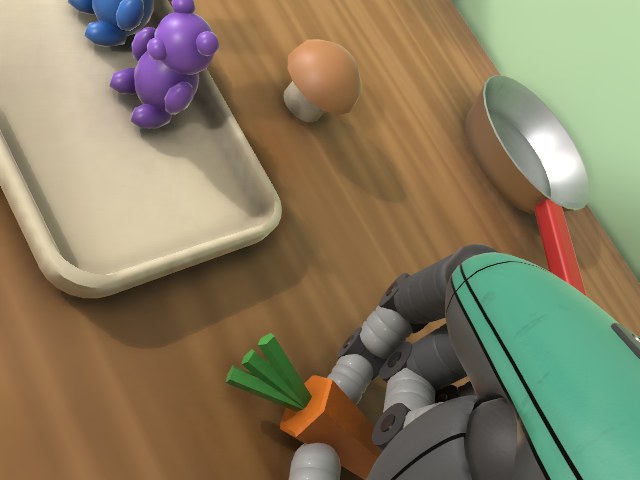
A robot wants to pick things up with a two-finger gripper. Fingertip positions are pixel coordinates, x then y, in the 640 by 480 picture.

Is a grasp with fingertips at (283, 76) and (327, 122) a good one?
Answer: No

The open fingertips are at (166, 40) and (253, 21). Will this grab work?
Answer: No

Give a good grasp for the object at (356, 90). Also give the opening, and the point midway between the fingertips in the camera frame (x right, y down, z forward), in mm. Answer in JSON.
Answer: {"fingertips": [[258, 56], [351, 142]], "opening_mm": 61, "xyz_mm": [-7, -68, 252]}

